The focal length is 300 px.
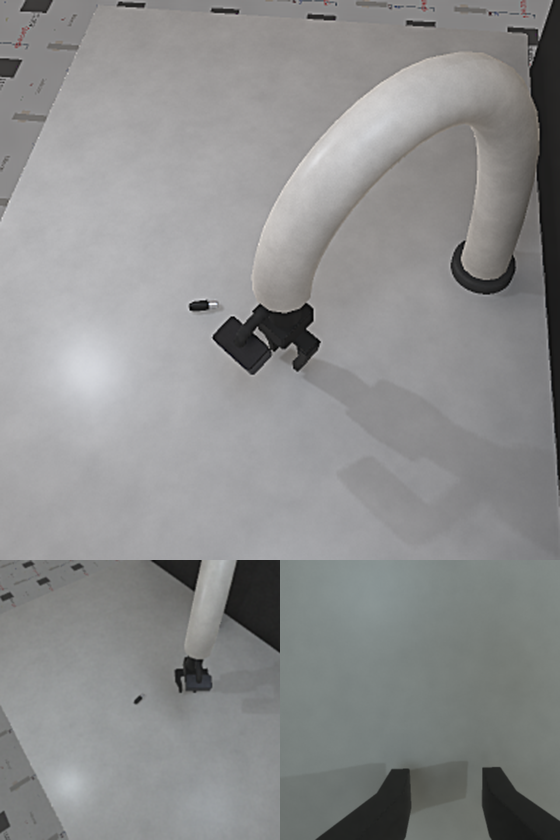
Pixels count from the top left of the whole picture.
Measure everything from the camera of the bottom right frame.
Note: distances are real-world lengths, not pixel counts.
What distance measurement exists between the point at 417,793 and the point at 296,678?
0.084 m

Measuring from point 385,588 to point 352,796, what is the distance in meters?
0.106

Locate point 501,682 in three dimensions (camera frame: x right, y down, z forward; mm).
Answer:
(39, -8, 142)

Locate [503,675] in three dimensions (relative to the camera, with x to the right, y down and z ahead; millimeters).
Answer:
(40, -12, 142)

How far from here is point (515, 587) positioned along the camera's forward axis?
0.132 meters

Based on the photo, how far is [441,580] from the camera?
0.133 metres

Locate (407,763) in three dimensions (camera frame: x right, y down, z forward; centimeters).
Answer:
(-0.6, 3.3, 15.5)

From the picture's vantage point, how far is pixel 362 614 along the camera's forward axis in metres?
0.138

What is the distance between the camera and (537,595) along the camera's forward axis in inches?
5.20

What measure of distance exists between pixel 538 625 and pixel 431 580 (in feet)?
0.173

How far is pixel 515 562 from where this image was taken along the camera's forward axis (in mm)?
129

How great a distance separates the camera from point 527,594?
0.132m

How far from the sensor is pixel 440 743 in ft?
0.496

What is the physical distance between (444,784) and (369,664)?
0.237 ft

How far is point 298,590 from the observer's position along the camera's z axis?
136 millimetres

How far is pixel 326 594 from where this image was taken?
136mm
